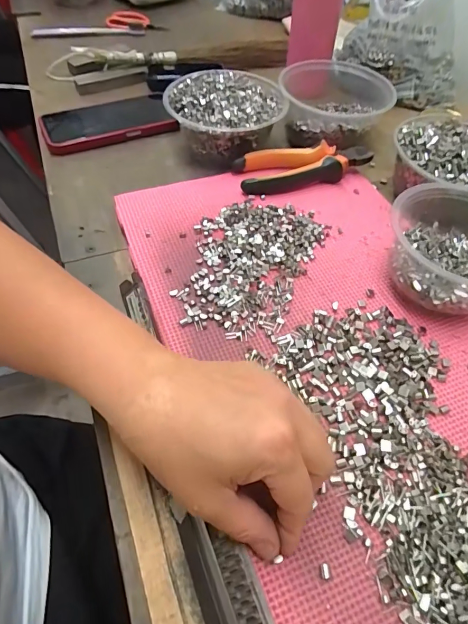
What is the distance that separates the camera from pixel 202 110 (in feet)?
1.366

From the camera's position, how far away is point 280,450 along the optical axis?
0.586ft

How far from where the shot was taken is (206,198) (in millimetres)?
396

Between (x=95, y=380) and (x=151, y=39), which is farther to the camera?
(x=151, y=39)

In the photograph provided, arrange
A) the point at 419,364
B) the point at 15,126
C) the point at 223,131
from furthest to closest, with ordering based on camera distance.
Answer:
the point at 15,126, the point at 223,131, the point at 419,364

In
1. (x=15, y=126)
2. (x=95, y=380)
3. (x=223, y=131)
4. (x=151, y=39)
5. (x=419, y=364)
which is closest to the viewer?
(x=95, y=380)

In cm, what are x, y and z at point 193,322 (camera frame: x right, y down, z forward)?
(-3.2, 0.9, 30.7)

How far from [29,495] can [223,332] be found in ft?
0.727

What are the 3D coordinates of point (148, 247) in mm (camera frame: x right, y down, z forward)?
(-79, -60, 357)

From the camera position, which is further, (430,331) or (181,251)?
(181,251)

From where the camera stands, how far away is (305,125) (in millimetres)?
456

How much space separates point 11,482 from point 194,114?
393 mm

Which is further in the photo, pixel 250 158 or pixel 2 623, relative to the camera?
pixel 250 158

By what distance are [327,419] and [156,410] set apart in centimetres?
13.3

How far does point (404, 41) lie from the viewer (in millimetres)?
520

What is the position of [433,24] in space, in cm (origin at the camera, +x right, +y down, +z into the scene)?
(26.6, -38.5, 51.7)

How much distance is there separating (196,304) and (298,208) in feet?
0.524

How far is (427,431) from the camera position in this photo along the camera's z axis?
263mm

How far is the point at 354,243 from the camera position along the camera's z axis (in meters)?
0.372

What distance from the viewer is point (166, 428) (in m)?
0.182

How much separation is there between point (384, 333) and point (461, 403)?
0.235ft

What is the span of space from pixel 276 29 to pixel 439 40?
0.347 meters

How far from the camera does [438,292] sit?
0.299 m
